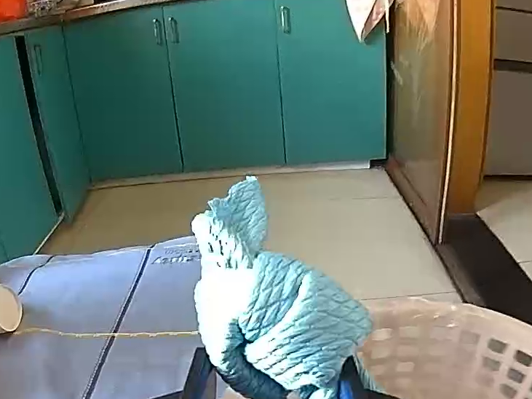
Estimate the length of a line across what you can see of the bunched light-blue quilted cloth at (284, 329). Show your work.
Real size ≈ 3.8 cm
Opposite edges: (225, 381), (339, 284)
Size in pixels = √((339 - 225)² + (381 - 284)²) = 150 px
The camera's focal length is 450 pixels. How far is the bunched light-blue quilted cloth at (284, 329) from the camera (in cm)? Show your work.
Depth = focal length × real size / size in pixels = 450 × 3.8 / 150 = 11.4 cm
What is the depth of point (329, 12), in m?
1.478
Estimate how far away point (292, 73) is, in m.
1.597
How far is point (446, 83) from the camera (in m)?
1.081
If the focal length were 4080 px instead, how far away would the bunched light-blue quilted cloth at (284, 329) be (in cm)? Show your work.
Depth = focal length × real size / size in pixels = 4080 × 3.8 / 150 = 103.4 cm
